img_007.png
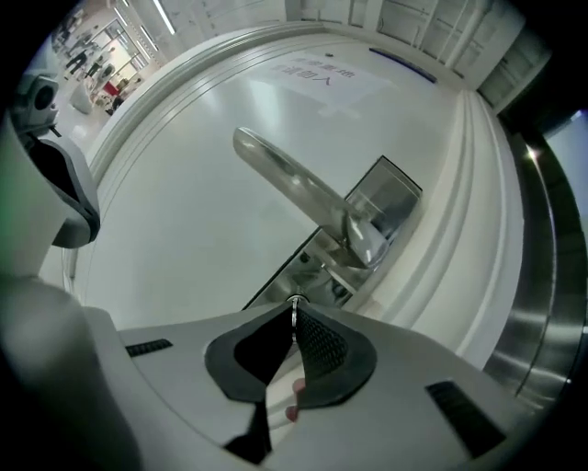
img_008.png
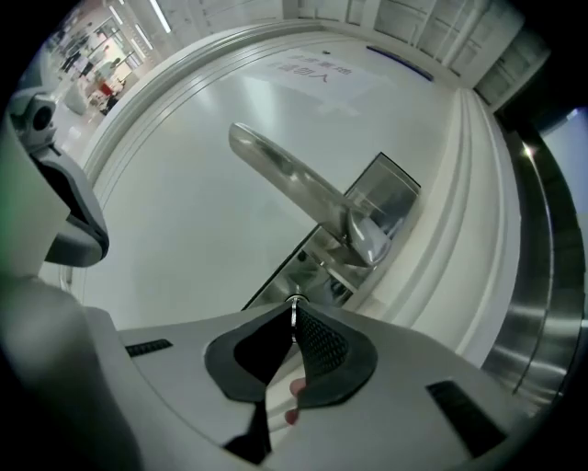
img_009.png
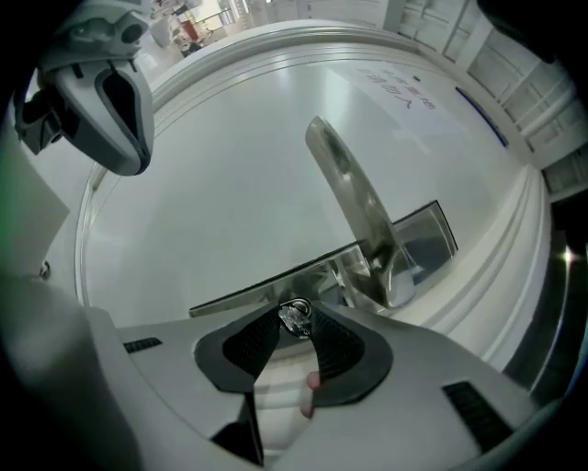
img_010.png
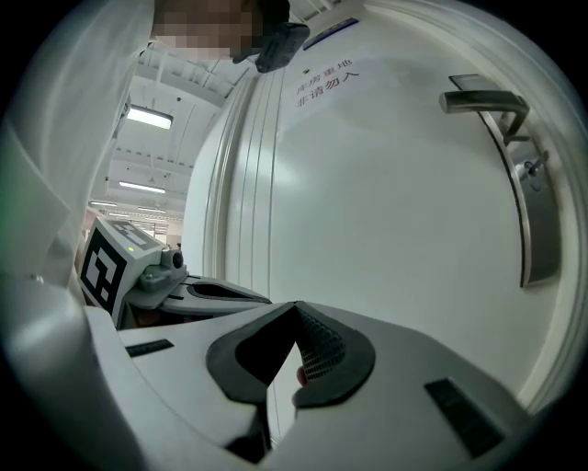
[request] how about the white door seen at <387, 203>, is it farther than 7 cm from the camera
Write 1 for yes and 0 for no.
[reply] 1
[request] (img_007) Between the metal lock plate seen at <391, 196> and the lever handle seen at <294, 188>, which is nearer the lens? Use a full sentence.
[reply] Of the lever handle seen at <294, 188> and the metal lock plate seen at <391, 196>, the lower depth value goes to the lever handle.
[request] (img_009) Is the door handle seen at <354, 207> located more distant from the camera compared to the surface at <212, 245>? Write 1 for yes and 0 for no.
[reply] 0
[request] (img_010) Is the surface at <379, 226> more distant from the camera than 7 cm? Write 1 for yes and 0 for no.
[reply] 1
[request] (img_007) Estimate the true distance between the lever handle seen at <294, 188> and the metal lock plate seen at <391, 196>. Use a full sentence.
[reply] The actual distance between the lever handle seen at <294, 188> and the metal lock plate seen at <391, 196> is close to 11.8 cm.
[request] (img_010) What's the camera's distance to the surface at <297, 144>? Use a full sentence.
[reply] The surface at <297, 144> lies at roughly 28.0 cm from the camera.
